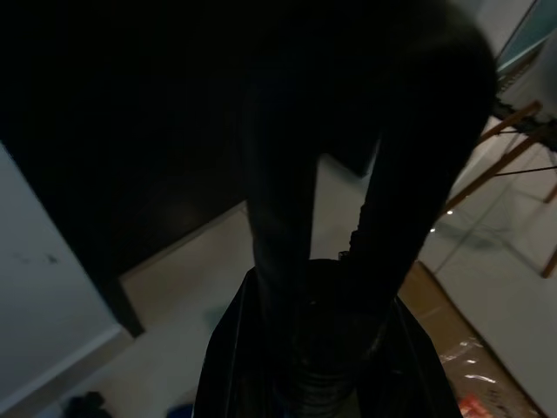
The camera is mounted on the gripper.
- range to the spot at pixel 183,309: 80.3 centimetres
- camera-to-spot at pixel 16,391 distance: 57.5 centimetres
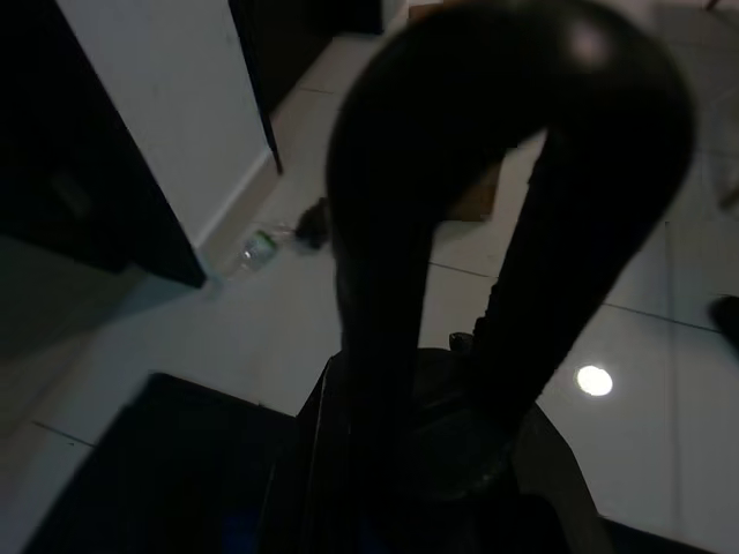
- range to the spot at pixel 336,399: 7.6 centimetres
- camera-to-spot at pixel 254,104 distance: 99.2 centimetres
